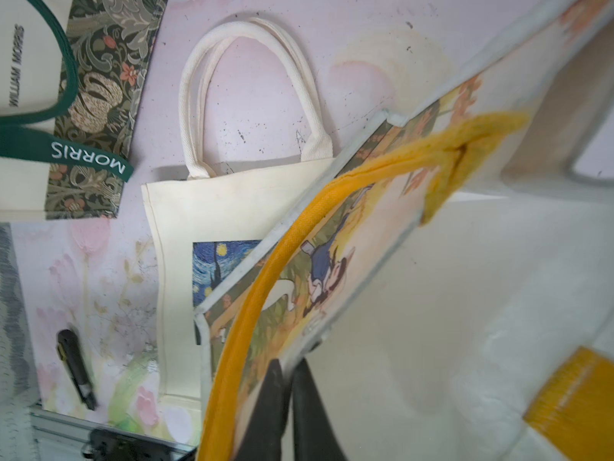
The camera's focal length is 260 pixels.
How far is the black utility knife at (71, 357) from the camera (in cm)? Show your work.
Real size ≈ 15.0 cm
Opposite edges: (63, 329), (87, 408)
Size in pixels = √((87 - 63)² + (408 - 329)²) = 83 px
Distance = focal length × real size / size in pixels = 260 × 15.0 / 83 = 47.0 cm
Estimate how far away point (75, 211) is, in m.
0.389
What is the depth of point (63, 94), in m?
0.311
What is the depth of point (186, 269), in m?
0.391
